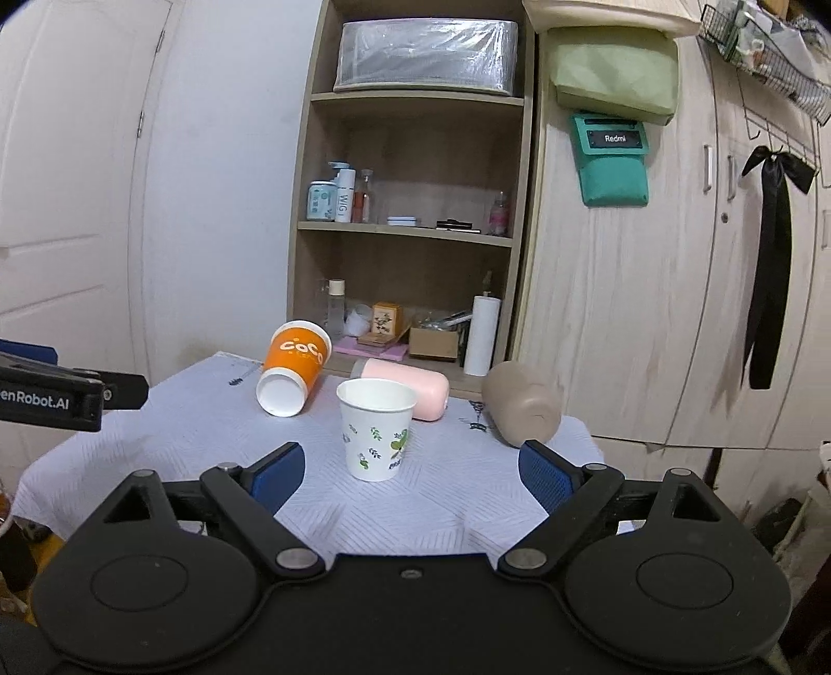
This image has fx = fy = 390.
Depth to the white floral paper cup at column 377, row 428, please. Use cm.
It's about 32.0 cm away.
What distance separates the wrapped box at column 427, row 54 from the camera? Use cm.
About 61.0 cm.
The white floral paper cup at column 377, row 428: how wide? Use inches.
Close to 2.4 in.
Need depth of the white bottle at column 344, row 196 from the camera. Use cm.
Around 79.7 cm.
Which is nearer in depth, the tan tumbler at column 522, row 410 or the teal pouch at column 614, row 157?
The tan tumbler is nearer.
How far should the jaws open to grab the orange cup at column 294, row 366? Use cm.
I'd put it at 7.1 cm.
